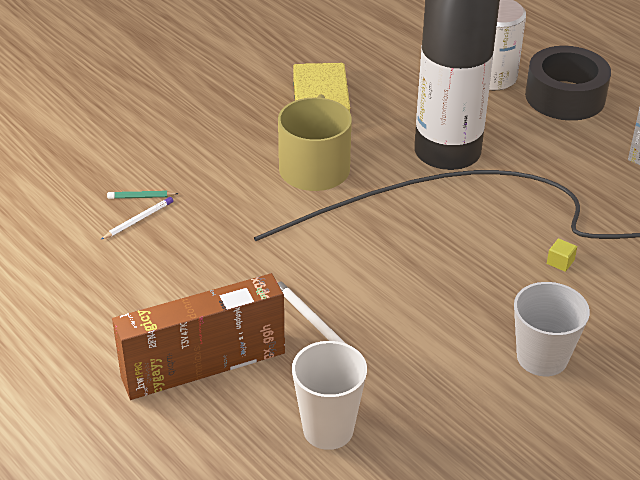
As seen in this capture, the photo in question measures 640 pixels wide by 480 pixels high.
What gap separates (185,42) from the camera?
1787 millimetres

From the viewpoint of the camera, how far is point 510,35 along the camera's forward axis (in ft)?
5.381

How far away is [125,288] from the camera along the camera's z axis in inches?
55.27

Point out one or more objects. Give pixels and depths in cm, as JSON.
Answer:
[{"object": "pencil", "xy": [140, 194], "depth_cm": 151.8}]

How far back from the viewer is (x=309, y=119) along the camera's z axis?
1571 mm

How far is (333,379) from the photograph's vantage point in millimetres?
1241

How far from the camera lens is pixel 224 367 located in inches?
51.35

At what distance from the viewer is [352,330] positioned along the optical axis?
4.452ft

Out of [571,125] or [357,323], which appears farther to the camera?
[571,125]

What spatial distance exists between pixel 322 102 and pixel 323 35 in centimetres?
28.2

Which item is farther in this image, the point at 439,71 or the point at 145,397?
the point at 439,71

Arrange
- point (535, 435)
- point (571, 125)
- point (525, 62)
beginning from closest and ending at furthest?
1. point (535, 435)
2. point (571, 125)
3. point (525, 62)

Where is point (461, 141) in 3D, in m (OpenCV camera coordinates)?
(0.178, -0.124, 1.541)

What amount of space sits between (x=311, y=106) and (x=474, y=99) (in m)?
0.208

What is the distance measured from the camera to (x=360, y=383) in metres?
1.175

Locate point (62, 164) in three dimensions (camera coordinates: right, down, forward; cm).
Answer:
(-33.1, -9.7, 157.3)

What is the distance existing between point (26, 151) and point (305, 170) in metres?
0.373

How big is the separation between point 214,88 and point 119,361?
546 millimetres
